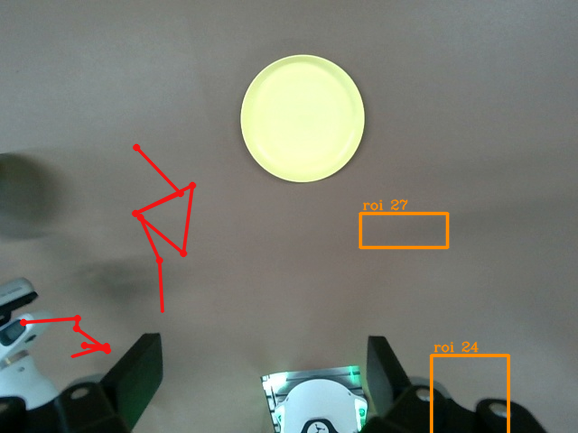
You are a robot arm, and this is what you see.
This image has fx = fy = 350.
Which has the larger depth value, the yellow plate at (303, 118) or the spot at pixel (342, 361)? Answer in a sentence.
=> Of the two, the yellow plate at (303, 118) and the spot at pixel (342, 361), the farther is the spot at pixel (342, 361).
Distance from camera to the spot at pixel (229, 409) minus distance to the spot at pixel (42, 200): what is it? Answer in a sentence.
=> From the camera, the spot at pixel (229, 409) is more distant than the spot at pixel (42, 200) by 13.4 cm.
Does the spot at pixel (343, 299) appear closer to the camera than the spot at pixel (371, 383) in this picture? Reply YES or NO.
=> NO
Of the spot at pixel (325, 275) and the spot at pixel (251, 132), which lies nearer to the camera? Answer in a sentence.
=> Comparing the spot at pixel (325, 275) and the spot at pixel (251, 132), the smaller distance from the camera belongs to the spot at pixel (251, 132).
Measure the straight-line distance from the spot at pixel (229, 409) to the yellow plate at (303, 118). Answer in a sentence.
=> Between the spot at pixel (229, 409) and the yellow plate at (303, 118), the distance is 60.9 cm.
